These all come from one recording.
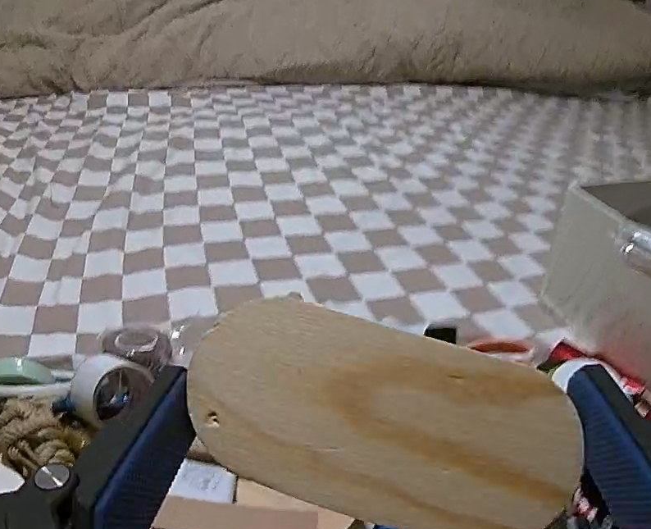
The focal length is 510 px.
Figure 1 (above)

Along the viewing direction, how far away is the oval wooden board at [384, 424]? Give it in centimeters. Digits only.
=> 10.2
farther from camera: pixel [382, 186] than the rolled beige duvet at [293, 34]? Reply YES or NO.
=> NO
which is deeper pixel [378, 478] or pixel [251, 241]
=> pixel [251, 241]
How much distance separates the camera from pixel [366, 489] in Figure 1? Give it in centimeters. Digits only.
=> 9.9
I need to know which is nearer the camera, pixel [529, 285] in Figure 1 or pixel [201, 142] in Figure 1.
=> pixel [529, 285] in Figure 1
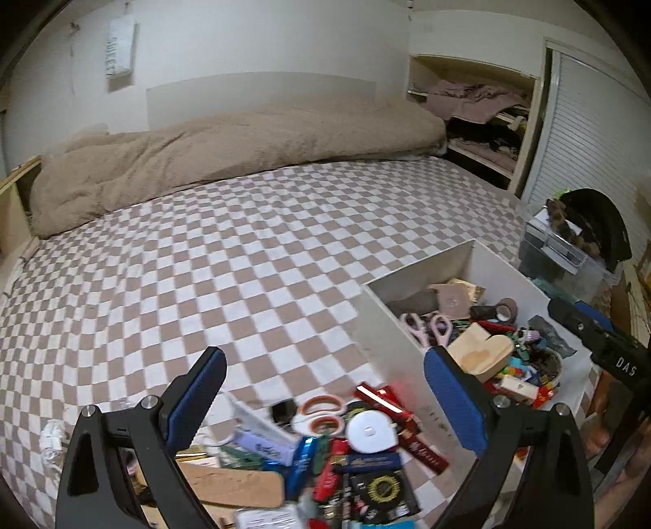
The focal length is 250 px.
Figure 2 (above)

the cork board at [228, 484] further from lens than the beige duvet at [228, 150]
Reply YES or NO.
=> NO
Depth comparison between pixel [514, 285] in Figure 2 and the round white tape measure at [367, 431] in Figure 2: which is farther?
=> pixel [514, 285] in Figure 2
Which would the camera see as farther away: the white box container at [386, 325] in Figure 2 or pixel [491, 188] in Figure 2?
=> pixel [491, 188] in Figure 2
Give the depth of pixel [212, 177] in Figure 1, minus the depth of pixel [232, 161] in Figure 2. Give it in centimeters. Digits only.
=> -15.7
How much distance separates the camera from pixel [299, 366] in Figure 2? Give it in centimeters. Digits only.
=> 32.5
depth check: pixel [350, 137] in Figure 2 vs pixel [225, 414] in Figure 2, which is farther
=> pixel [350, 137] in Figure 2
